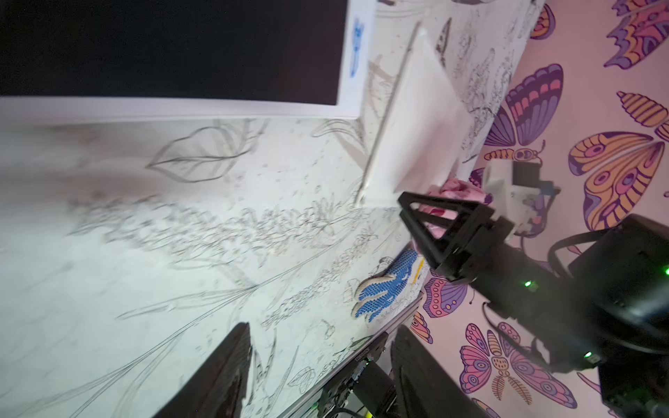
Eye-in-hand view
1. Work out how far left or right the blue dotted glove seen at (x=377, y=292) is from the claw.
Right: 8.0 centimetres
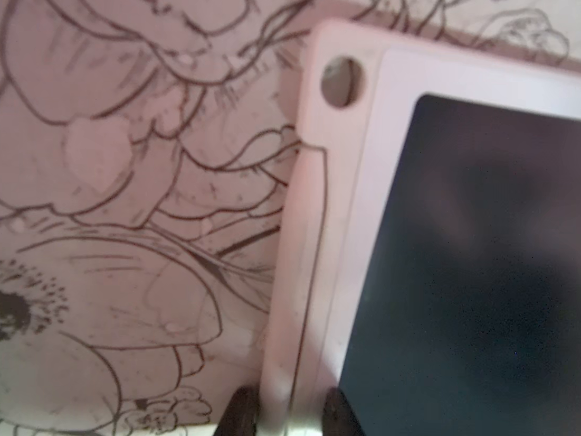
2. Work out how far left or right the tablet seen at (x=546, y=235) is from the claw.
Right: 6.3 centimetres
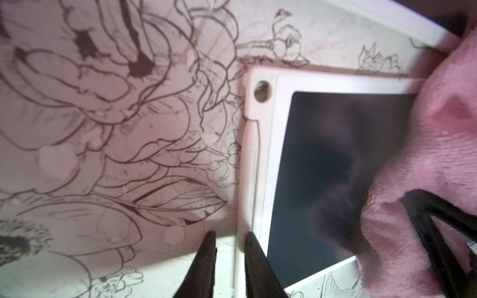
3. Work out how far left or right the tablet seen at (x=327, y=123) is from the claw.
Right: 5.0 centimetres
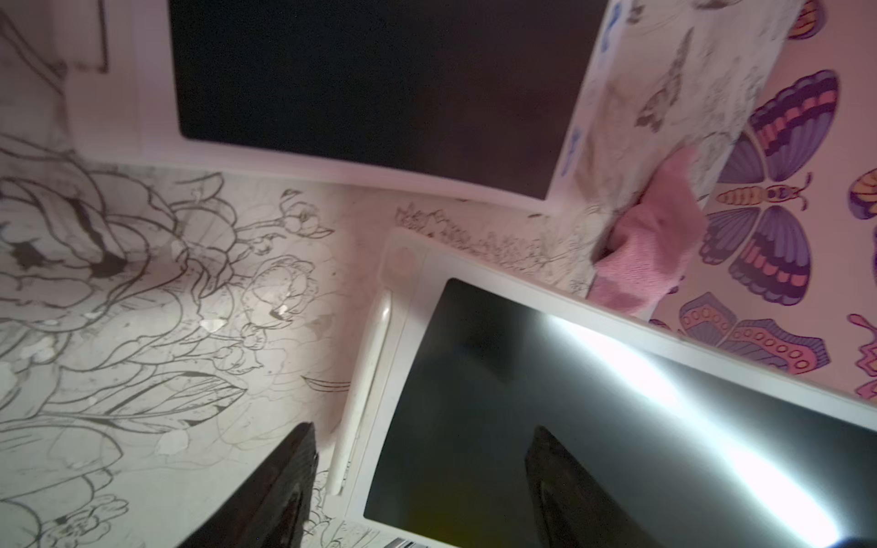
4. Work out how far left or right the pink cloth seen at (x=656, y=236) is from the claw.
Right: 22.2 centimetres
